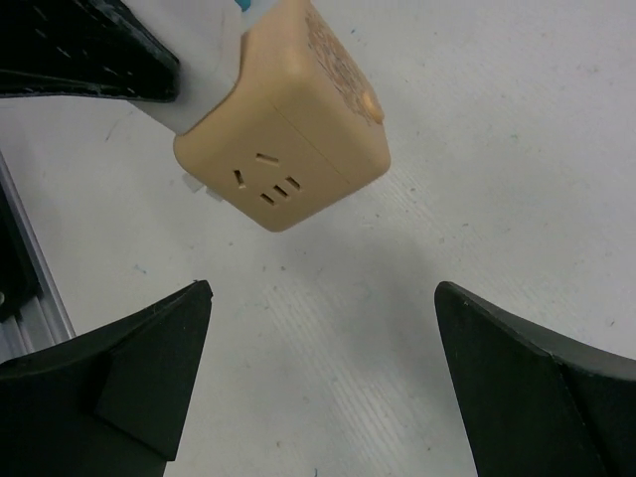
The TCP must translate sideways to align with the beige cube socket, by 0.3 inches left.
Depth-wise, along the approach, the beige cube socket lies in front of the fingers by 0.9 inches.
